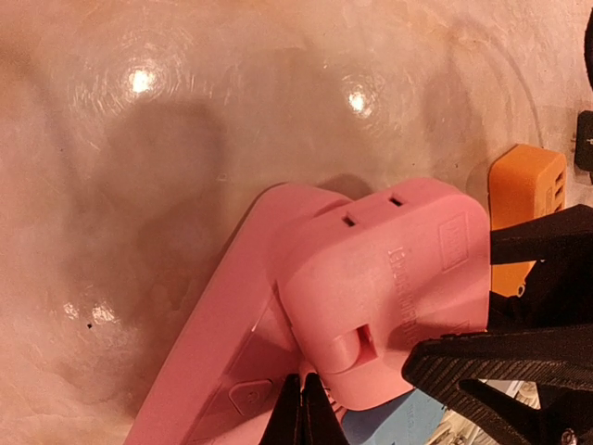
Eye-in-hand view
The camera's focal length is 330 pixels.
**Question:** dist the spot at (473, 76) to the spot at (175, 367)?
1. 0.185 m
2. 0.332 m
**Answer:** 1

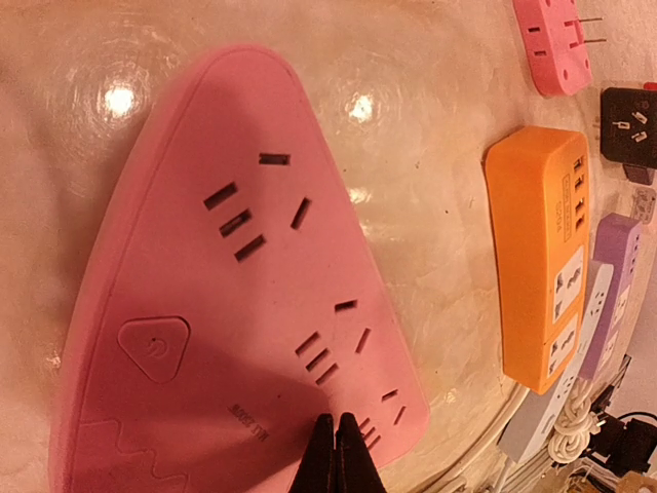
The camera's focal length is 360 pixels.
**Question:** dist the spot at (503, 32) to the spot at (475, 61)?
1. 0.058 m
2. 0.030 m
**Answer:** 2

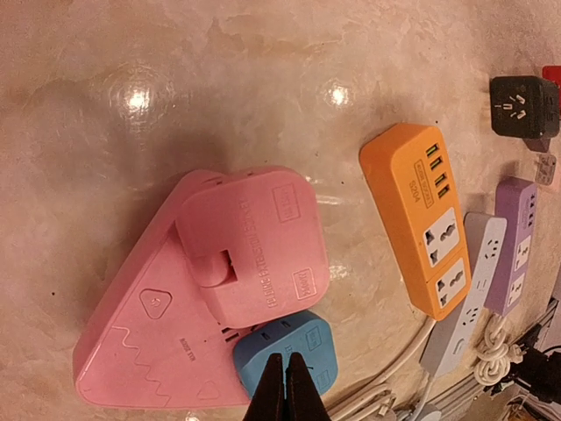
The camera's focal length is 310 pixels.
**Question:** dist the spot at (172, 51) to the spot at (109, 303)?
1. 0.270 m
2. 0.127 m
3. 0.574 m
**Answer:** 2

